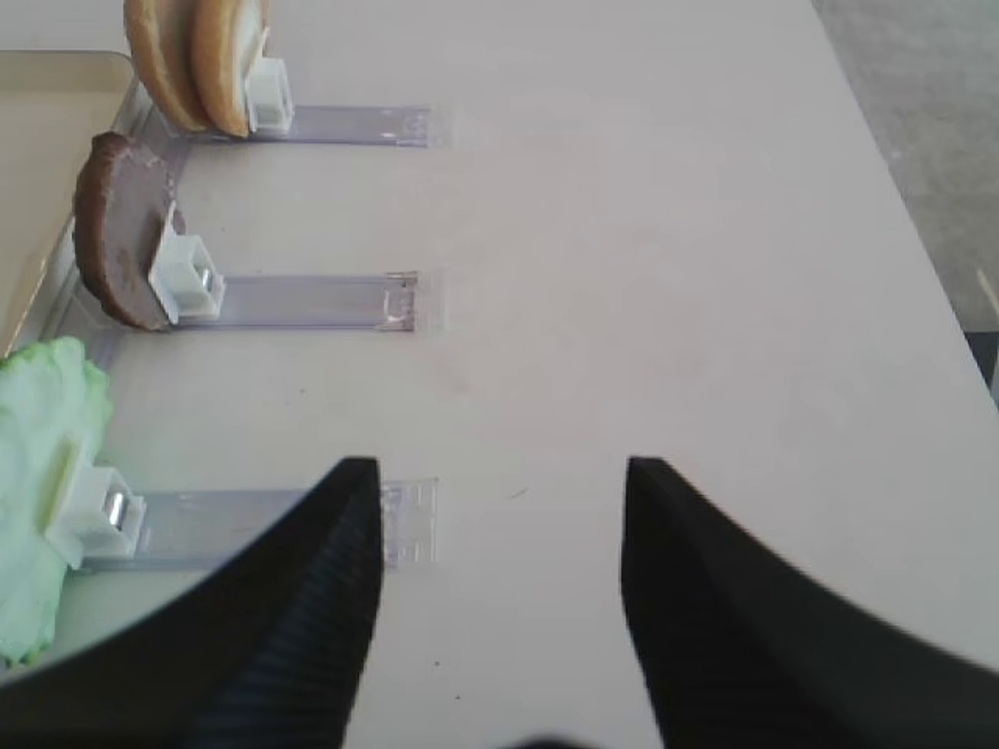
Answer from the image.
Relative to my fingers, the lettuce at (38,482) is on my left.
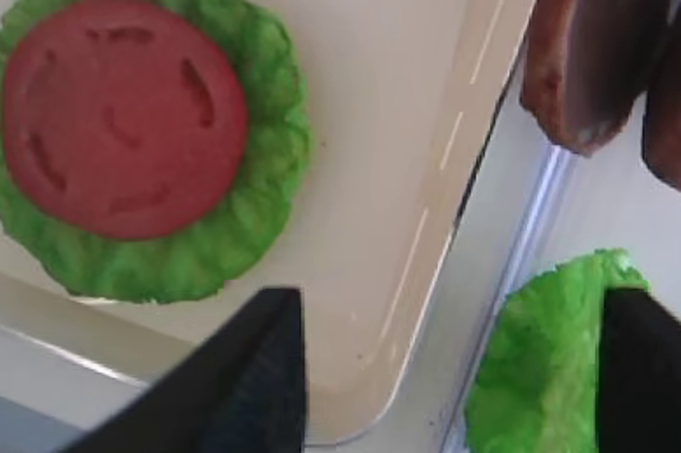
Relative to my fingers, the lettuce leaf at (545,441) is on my right.
